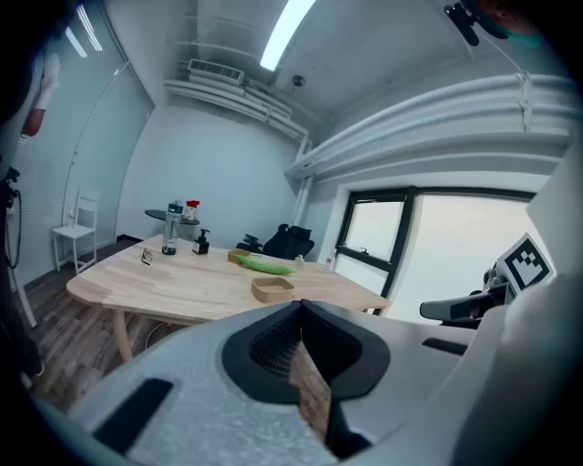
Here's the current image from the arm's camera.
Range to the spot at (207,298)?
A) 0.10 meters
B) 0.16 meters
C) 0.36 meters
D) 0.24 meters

C) 0.36 meters

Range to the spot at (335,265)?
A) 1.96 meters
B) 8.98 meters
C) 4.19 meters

A) 1.96 meters

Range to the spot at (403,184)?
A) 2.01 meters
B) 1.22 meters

B) 1.22 meters

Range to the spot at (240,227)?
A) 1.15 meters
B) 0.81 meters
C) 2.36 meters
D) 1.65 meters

C) 2.36 meters

